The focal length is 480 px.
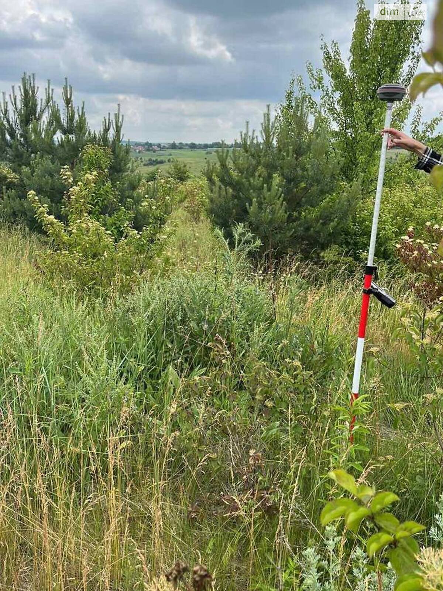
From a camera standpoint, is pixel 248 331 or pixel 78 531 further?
pixel 248 331

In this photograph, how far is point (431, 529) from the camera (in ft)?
6.26

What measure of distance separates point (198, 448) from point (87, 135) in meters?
7.53

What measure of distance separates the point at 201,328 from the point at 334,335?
1.11 m

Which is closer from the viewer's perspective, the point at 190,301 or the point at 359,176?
the point at 190,301

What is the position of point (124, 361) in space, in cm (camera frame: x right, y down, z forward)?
(-69, 47, 344)

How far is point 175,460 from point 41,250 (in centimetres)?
482

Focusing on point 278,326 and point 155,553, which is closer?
point 155,553

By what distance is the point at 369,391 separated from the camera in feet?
10.2

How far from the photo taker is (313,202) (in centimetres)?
694

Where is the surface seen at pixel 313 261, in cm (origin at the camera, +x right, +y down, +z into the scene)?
(135, -50, 707)

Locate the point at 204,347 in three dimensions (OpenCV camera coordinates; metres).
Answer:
(-0.12, 0.38, 3.55)

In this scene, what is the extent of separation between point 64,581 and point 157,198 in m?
6.72

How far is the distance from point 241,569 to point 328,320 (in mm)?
2316

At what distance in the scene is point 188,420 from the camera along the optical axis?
2660 millimetres

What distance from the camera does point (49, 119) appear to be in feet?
29.7

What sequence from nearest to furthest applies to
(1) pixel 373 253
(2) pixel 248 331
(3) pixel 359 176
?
(1) pixel 373 253, (2) pixel 248 331, (3) pixel 359 176

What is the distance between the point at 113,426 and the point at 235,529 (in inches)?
33.9

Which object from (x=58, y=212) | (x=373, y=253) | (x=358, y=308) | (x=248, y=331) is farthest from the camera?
(x=58, y=212)

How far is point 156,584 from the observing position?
129 cm

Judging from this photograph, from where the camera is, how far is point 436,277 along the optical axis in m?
4.43

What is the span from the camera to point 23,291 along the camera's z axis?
4598 mm

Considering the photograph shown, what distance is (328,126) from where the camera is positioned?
7.92m
